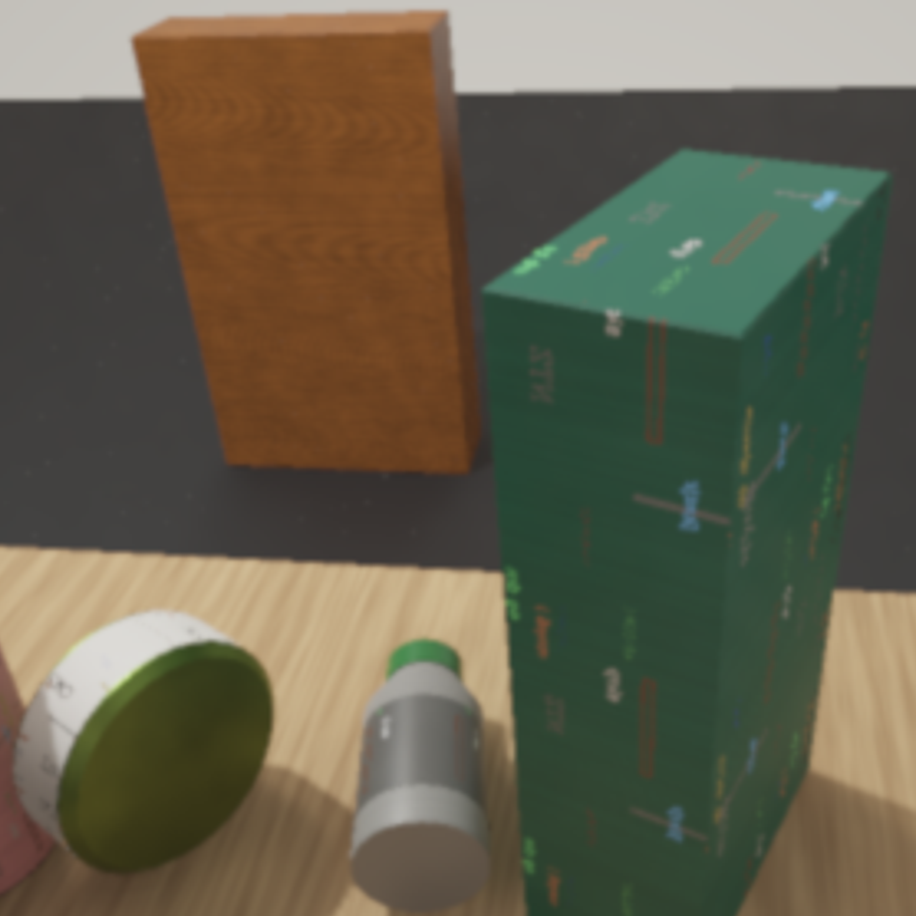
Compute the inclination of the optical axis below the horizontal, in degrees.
31

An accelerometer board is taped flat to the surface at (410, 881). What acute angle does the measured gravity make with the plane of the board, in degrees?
0

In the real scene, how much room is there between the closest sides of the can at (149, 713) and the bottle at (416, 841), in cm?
3.1

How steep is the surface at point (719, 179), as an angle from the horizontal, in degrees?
0

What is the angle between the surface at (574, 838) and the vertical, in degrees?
0

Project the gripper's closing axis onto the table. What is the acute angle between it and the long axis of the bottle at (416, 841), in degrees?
88

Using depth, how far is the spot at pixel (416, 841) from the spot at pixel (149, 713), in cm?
9.4

